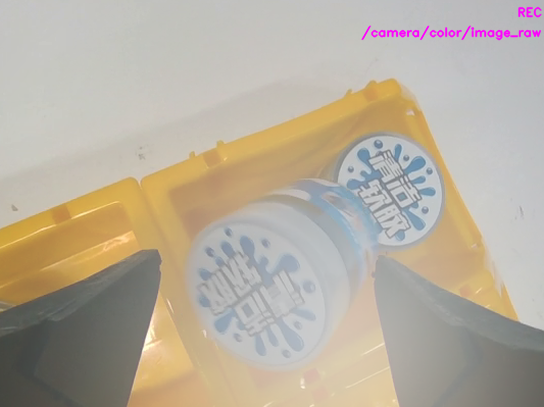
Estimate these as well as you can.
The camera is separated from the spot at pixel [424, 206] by 20.7 centimeters.
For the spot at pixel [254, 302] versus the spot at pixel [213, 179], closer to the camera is the spot at pixel [254, 302].
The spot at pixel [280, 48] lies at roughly 28.9 centimeters from the camera.
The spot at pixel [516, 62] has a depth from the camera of 31.8 centimeters.
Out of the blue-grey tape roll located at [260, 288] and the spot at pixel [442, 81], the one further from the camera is the spot at pixel [442, 81].
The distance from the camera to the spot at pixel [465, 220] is 24.2 centimeters.
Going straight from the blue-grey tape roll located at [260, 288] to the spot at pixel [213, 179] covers 7.2 centimeters.
